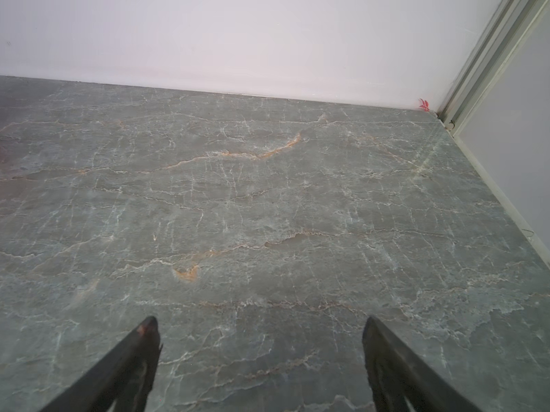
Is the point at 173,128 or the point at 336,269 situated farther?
the point at 173,128

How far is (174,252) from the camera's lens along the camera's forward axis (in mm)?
192

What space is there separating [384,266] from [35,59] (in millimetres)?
618

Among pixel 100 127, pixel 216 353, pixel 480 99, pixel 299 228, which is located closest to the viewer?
pixel 216 353

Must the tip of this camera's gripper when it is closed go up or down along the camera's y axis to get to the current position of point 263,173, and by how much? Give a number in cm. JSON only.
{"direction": "up", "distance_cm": 8.3}

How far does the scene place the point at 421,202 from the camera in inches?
9.82

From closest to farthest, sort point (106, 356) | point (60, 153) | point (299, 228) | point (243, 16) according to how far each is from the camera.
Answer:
point (106, 356) → point (299, 228) → point (60, 153) → point (243, 16)

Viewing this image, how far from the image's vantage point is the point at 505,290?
0.643 ft

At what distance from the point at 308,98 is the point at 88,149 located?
0.328 meters

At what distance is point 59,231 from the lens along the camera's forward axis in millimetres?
194

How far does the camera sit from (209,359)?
148mm

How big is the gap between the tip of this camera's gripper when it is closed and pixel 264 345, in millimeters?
71

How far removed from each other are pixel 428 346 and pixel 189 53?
1.447 feet

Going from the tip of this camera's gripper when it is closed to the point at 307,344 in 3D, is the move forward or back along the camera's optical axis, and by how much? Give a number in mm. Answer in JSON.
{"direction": "forward", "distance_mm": 63}

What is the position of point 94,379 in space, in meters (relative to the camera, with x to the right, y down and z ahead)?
(-0.049, 0.044, 0.060)

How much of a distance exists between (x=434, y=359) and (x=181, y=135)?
0.320 meters

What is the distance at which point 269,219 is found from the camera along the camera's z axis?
221 mm

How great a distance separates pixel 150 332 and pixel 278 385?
95 mm

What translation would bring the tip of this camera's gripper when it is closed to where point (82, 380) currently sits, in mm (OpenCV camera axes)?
(-46, -5, -37)

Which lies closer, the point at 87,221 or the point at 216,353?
the point at 216,353

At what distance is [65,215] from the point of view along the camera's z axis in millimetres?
205

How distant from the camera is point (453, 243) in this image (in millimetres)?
220

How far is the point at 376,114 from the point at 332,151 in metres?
0.128

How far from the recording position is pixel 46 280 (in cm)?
16.8

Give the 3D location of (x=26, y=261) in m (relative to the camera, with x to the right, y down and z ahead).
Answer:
(-0.204, 0.042, 0.176)

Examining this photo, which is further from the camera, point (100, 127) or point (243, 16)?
point (243, 16)

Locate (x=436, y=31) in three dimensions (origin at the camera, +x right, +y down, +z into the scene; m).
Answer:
(0.217, -0.221, 0.323)
